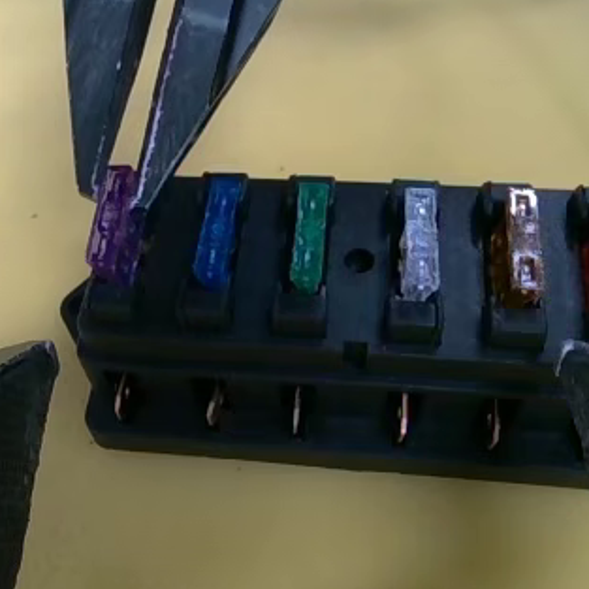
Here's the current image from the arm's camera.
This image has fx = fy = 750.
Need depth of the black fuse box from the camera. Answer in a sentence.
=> The scene depth at the black fuse box is 4.5 inches.
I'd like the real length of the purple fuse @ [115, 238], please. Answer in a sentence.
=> The actual length of the purple fuse @ [115, 238] is close to 0.7 inches.
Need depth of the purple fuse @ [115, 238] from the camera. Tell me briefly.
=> The purple fuse @ [115, 238] is at a depth of 4.6 inches.
